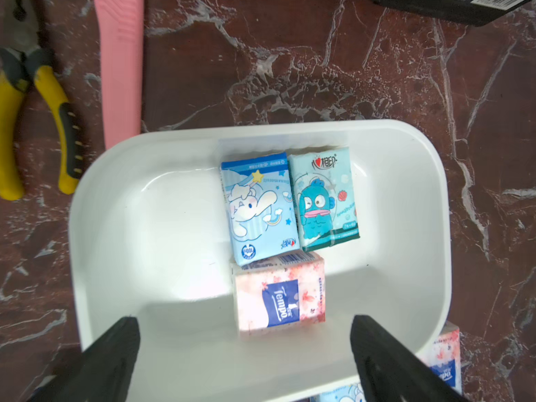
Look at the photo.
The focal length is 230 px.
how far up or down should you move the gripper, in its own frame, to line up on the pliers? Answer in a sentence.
Measured in the wrist cam image, the pliers's vertical distance from the end effector's aim line is 9.5 centimeters up.
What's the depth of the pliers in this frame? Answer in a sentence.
Looking through the camera, the pliers is about 16.2 centimeters away.
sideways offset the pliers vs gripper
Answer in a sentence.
Measured sideways from the fingers, the position of the pliers is 15.4 centimeters to the left.
